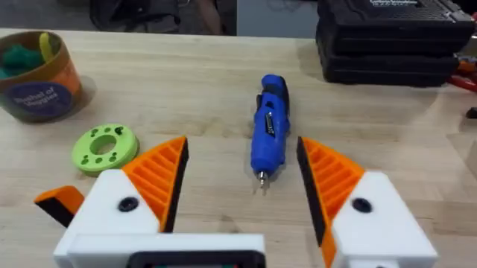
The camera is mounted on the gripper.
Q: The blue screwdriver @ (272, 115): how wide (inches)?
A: About 2.0in, judging by the image.
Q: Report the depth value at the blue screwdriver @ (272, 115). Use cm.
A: Around 41.5cm.
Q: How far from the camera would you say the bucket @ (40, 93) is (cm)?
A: The camera is 41.8cm from the bucket @ (40, 93).
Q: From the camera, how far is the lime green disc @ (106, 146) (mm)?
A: Roughly 424mm.
